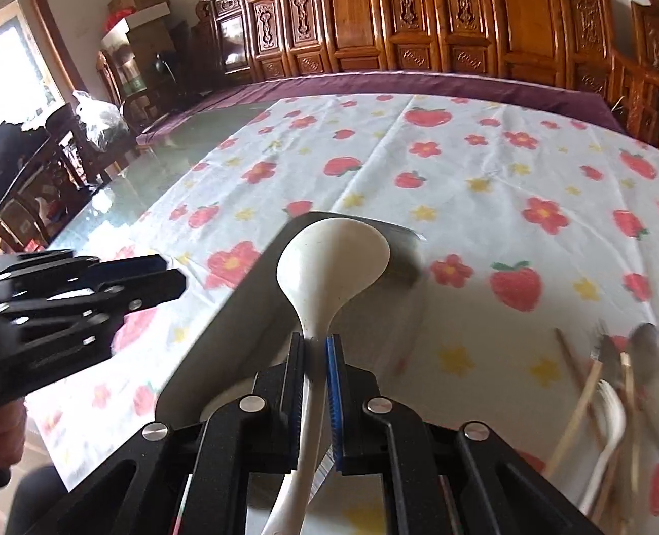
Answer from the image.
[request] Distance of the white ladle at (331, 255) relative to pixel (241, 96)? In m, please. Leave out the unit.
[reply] 1.405
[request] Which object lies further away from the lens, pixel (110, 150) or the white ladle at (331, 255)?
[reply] pixel (110, 150)
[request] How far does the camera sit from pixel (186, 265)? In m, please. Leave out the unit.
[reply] 0.341
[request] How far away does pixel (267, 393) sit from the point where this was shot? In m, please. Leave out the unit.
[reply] 0.086
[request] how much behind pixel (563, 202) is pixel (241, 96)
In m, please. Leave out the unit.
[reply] 0.958
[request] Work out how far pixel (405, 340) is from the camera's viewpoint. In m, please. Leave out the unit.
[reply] 0.224
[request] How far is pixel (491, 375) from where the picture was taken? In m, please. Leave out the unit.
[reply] 0.190
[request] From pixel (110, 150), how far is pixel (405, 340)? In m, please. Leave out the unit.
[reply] 1.835
